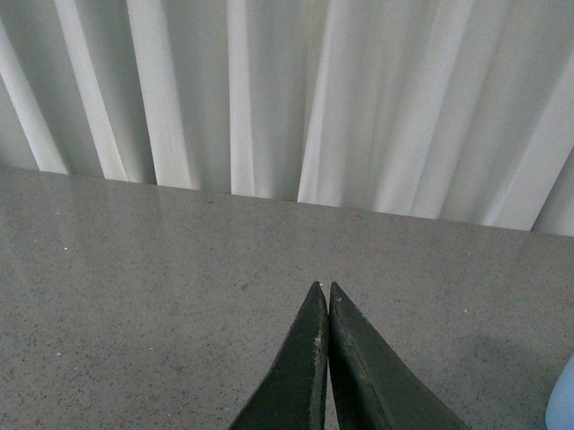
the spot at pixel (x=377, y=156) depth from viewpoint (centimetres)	63.2
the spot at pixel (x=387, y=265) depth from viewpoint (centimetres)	53.6
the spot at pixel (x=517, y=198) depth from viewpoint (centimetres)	60.7
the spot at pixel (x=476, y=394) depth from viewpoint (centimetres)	36.0
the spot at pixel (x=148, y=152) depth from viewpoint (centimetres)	72.6
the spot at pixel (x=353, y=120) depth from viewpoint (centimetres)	59.1
